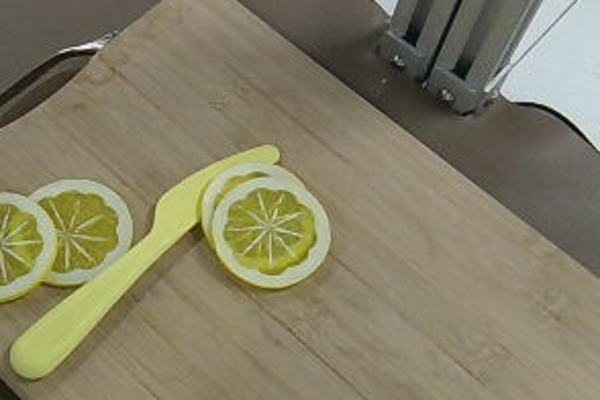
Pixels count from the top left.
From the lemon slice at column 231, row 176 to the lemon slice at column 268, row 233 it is 0.036 metres.
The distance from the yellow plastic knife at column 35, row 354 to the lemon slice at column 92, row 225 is 0.071 metres.
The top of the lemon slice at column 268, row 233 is 0.028 metres above the work surface.
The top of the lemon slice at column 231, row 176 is 0.027 metres above the work surface.
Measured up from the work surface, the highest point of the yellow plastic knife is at 0.026 metres.
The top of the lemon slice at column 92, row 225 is 0.023 metres above the work surface.
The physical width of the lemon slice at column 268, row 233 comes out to 0.058 metres.
